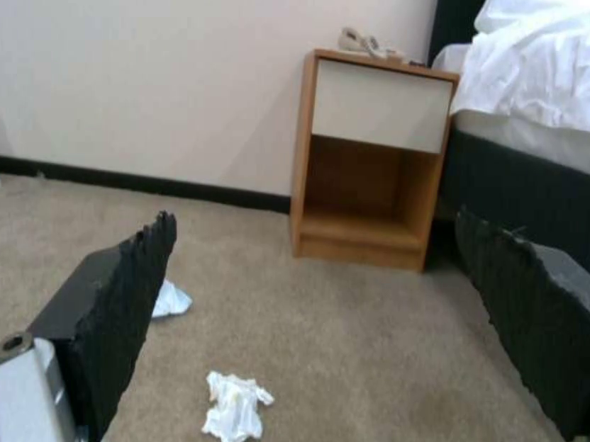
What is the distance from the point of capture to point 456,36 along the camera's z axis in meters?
1.093

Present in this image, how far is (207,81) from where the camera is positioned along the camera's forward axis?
118.7 cm

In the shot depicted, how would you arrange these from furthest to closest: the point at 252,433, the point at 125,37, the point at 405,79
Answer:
the point at 125,37 → the point at 405,79 → the point at 252,433

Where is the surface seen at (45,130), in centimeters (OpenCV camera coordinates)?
(-88.3, -24.0, 120.5)

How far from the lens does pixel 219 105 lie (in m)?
1.211

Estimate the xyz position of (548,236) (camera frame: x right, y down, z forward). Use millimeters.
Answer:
(488, 23, 667)

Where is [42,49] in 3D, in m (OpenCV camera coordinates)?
(-0.839, -0.427, 1.135)

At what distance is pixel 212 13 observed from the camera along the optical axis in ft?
3.709

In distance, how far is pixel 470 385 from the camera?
2.202 ft

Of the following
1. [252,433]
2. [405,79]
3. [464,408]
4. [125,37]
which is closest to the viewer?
[252,433]

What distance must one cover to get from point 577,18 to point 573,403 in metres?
0.735

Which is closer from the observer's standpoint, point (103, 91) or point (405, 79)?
point (405, 79)

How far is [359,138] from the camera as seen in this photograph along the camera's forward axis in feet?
3.094

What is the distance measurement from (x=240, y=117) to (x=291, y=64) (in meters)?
0.224

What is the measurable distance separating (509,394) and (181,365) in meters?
0.619

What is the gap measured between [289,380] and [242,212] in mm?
704

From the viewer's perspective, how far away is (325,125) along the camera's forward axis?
92.3cm

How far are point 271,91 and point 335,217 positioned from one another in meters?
0.402

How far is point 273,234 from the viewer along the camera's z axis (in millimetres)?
1143

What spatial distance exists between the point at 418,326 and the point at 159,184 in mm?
954

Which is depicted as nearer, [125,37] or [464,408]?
[464,408]

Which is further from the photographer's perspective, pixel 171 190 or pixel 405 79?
pixel 171 190

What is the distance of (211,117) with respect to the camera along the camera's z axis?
1.221 m
